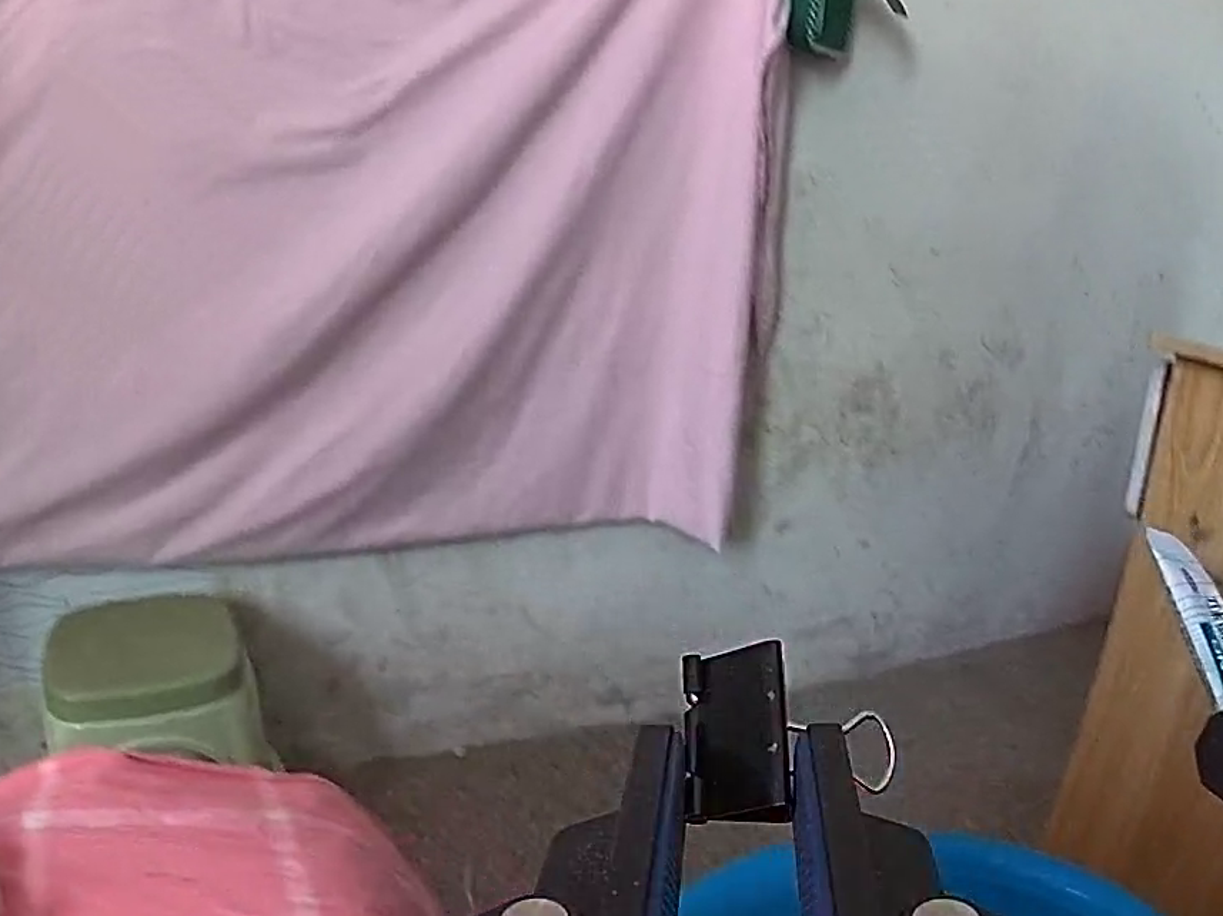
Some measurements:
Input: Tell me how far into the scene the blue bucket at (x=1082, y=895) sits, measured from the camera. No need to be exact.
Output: 37 centimetres
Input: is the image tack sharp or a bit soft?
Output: a bit soft
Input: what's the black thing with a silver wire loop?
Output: a binder clip
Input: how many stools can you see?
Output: There is one stool in view.
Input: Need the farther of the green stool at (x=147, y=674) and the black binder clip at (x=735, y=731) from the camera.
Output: the green stool
